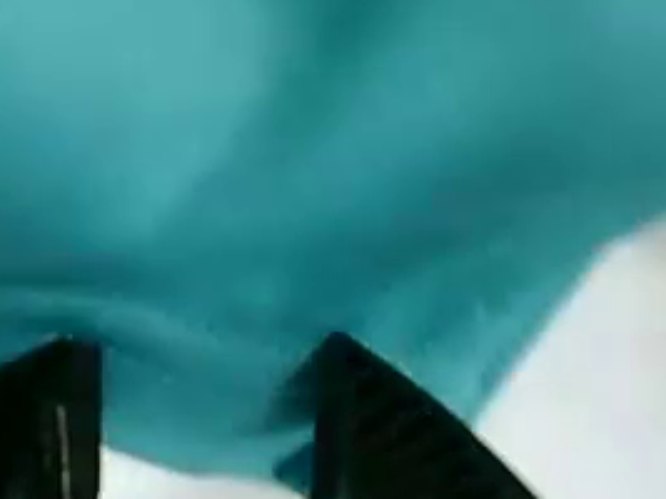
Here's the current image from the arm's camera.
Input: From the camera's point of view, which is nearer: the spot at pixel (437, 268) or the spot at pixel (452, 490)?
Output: the spot at pixel (452, 490)
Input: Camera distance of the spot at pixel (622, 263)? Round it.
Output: 13 cm
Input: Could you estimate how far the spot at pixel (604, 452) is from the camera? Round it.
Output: 15 cm
